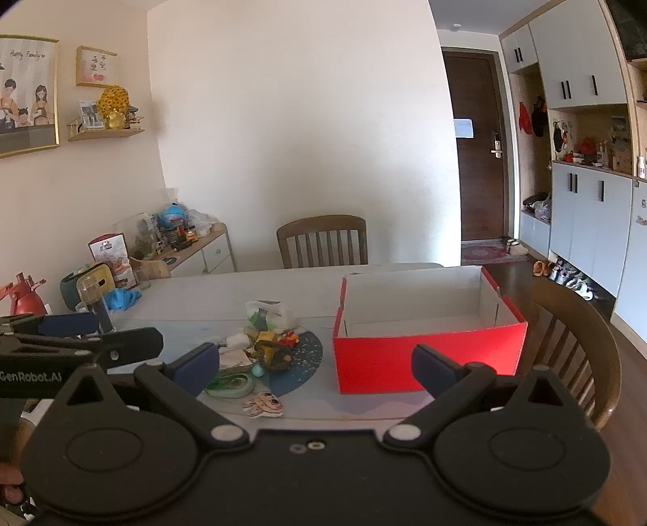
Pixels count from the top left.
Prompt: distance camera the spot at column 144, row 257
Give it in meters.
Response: Approximately 1.231 m.

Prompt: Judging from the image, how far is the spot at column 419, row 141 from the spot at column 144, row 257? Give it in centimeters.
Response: Approximately 144.4 cm.

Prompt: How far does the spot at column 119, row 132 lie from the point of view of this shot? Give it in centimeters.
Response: Approximately 109.2 cm.

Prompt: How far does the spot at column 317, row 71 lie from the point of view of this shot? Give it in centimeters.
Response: Approximately 126.3 cm.

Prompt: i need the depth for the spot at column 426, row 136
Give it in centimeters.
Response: Approximately 132.1 cm.

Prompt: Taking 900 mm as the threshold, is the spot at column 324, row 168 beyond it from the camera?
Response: Yes.

